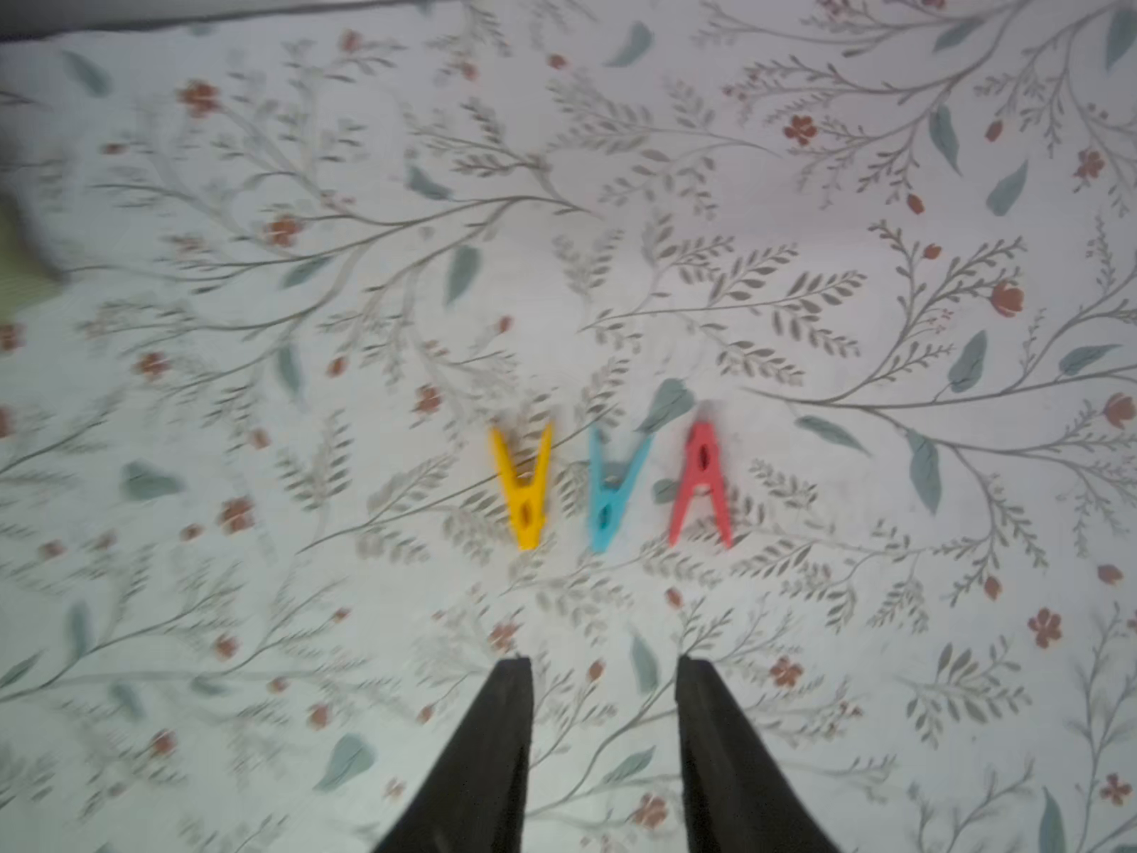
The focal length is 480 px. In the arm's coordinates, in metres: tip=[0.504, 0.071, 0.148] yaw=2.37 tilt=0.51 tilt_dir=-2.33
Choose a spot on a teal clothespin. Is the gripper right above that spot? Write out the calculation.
Teal clothespin: at (605, 495)
Spot straight below the gripper: (605, 548)
Error right in the image ≈ -0.001 m
Error up in the image ≈ 0.023 m
Image right, in the arm's axes = (cos(yaw), sin(yaw)) = (cos(2.37), sin(2.37)) = (-0.717, 0.697)
Image up, in the arm's axes = (-sin(yaw), cos(yaw)) = (-0.697, -0.717)
Move = error right × image right + error up × image up = -0.001 × (-0.717, 0.697) + 0.023 × (-0.697, -0.717) = (-0.015, -0.017) m
New position = tip + move = (0.504, 0.071) + (-0.015, -0.017) = (0.489, 0.054) m
Length of the move = √((-0.015)² + (-0.017)²) = 0.023 m
Lined up (within 0.02 m)? 0.023 ≥ 0.02, so no
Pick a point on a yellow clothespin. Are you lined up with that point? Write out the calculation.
Yellow clothespin: at (524, 495)
Spot straight below the gripper: (605, 548)
Error right in the image ≈ -0.039 m
Error up in the image ≈ 0.022 m
Image right, in the arm's axes = (cos(yaw), sin(yaw)) = (cos(2.37), sin(2.37)) = (-0.717, 0.697)
Image up, in the arm's axes = (-sin(yaw), cos(yaw)) = (-0.697, -0.717)
Move = error right × image right + error up × image up = -0.039 × (-0.717, 0.697) + 0.022 × (-0.697, -0.717) = (0.013, -0.043) m
New position = tip + move = (0.504, 0.071) + (0.013, -0.043) = (0.517, 0.028) m
Length of the move = √(0.013² + (-0.043)²) = 0.045 m
Lined up (within 0.02 m)? 0.045 ≥ 0.02, so no
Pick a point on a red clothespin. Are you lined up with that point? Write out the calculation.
Red clothespin: at (704, 451)
Spot straight below the gripper: (605, 548)
Error right in the image ≈ 0.046 m
Error up in the image ≈ 0.043 m
Image right, in the arm's axes = (cos(yaw), sin(yaw)) = (cos(2.37), sin(2.37)) = (-0.717, 0.697)
Image up, in the arm's axes = (-sin(yaw), cos(yaw)) = (-0.697, -0.717)
Move = error right × image right + error up × image up = 0.046 × (-0.717, 0.697) + 0.043 × (-0.697, -0.717) = (-0.063, 0.001) m
New position = tip + move = (0.504, 0.071) + (-0.063, 0.001) = (0.441, 0.072) m
Length of the move = √((-0.063)² + 0.001²) = 0.063 m
Lined up (within 0.02 m)? 0.063 ≥ 0.02, so no
